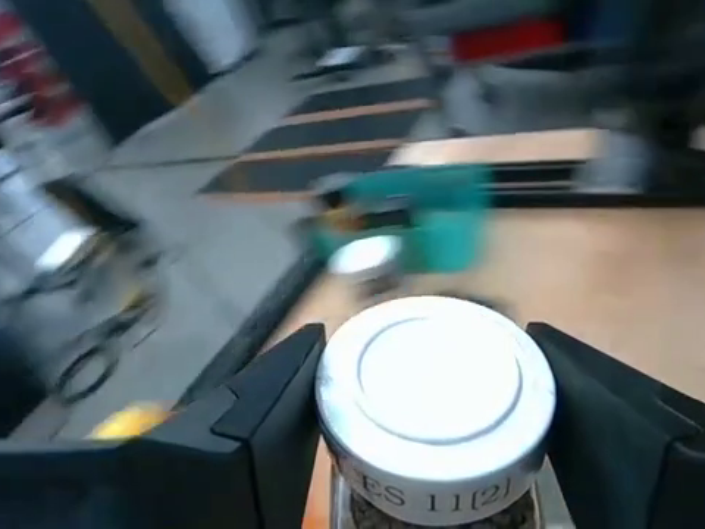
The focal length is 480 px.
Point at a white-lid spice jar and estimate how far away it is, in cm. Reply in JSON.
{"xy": [435, 379], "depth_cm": 8.7}
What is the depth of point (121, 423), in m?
0.343
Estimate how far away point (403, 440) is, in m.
0.080
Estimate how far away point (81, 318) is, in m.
2.561
